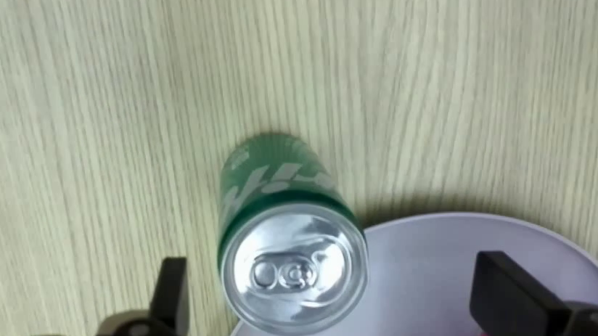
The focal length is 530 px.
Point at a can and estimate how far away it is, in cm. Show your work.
Location: (292, 253)
Edge pixels: (220, 234), (363, 234)
Span in the image = 363 - 220 = 143 px
Physical span: about 5.2 cm
Depth = focal length * physical span / span in the image = 530 * 5.2 / 143 = 19.3 cm
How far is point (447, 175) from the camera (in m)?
0.30
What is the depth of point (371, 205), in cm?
30.3
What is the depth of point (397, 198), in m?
0.30
